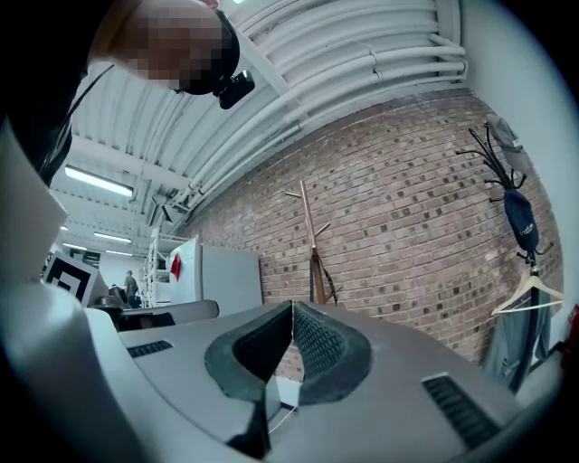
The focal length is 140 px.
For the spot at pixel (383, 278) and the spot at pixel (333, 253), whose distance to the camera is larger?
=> the spot at pixel (333, 253)
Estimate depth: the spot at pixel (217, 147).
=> 151.9 cm
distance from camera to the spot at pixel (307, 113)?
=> 106.0 cm
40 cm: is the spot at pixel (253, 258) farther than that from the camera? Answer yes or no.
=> yes
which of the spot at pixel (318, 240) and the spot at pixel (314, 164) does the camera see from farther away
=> the spot at pixel (314, 164)
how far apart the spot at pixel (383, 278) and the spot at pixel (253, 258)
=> 90.4 cm
